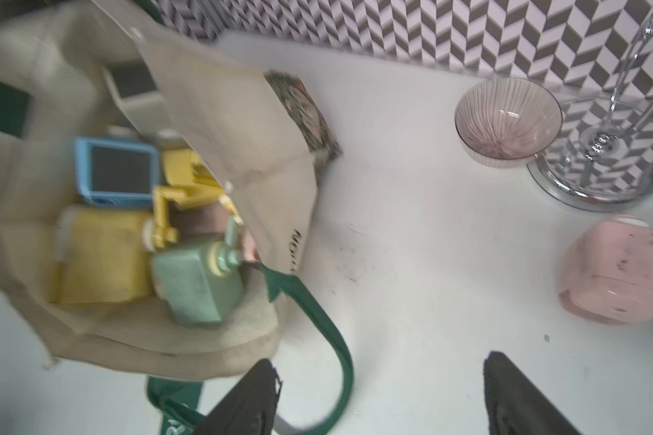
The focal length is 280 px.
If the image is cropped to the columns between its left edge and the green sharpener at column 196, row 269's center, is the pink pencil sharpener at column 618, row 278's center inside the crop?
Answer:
no
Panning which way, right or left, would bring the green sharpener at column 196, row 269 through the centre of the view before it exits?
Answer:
left
